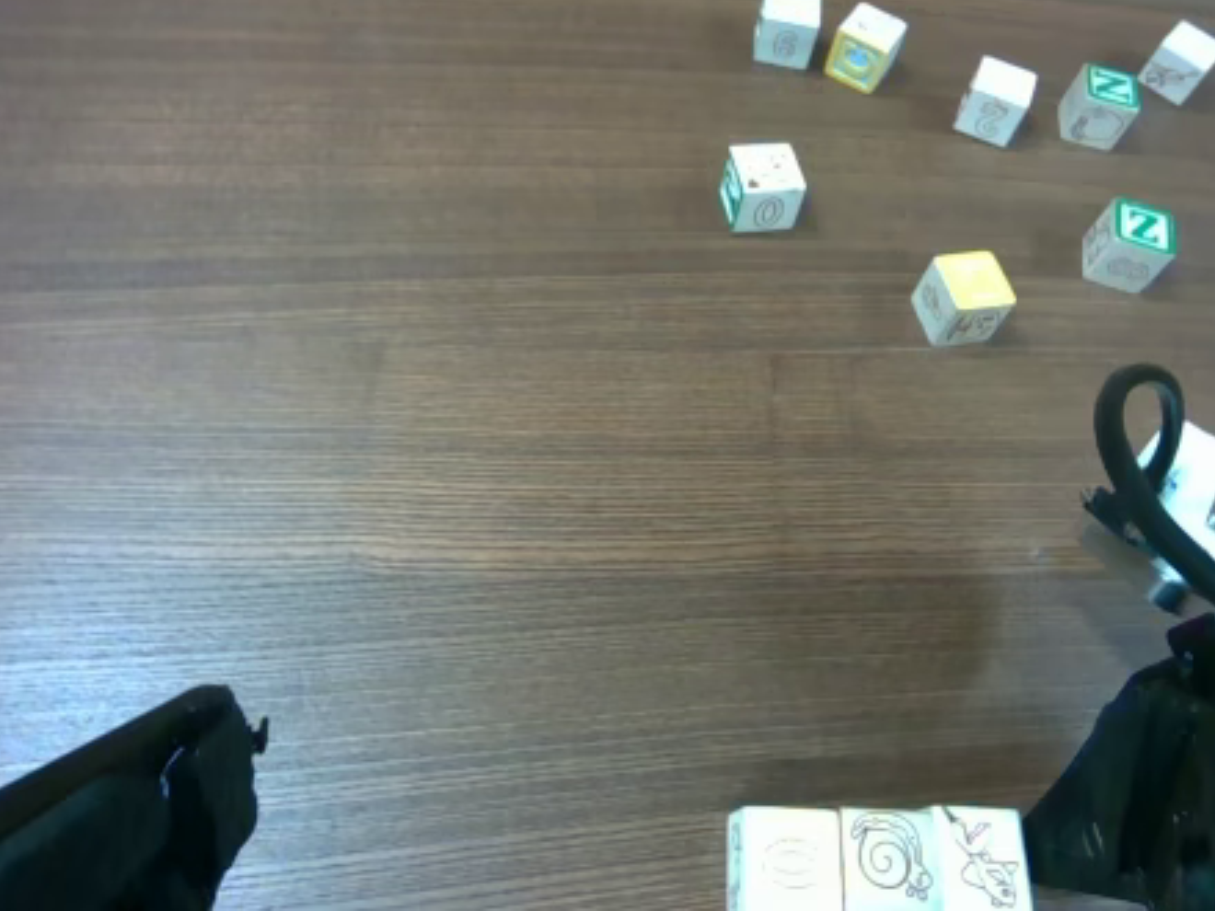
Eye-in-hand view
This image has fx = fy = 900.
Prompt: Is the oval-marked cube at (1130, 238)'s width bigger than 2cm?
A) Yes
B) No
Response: A

